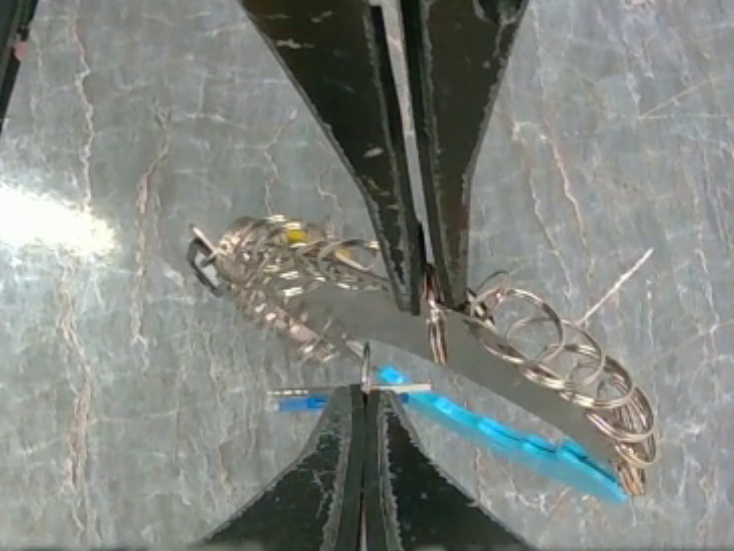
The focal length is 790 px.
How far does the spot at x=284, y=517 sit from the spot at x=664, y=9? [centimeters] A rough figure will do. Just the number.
46
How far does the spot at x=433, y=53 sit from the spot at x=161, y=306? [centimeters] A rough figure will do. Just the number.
26
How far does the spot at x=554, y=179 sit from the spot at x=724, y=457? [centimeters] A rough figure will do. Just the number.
18
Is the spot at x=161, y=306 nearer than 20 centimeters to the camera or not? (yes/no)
No.
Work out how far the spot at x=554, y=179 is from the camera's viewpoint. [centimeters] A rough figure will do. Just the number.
42
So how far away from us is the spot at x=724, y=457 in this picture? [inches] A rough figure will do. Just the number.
17
